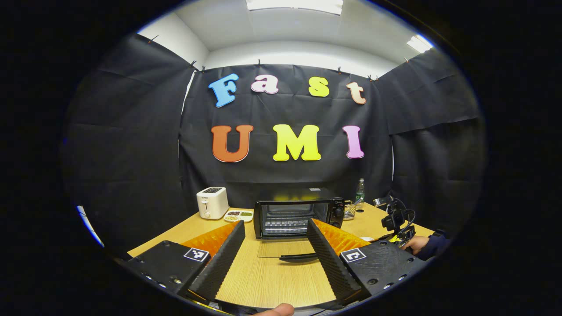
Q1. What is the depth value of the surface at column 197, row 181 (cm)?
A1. Roughly 92.4 cm from the viewpoint.

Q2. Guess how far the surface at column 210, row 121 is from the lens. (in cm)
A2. Looks like 93.7 cm.

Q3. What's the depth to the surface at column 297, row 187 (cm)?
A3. Somewhere near 97.2 cm.

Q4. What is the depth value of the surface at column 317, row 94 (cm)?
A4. Estimated at 103.3 cm.

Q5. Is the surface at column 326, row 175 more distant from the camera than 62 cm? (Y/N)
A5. Y

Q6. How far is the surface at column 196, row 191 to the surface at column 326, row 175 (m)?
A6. About 0.980 m, straight-line.

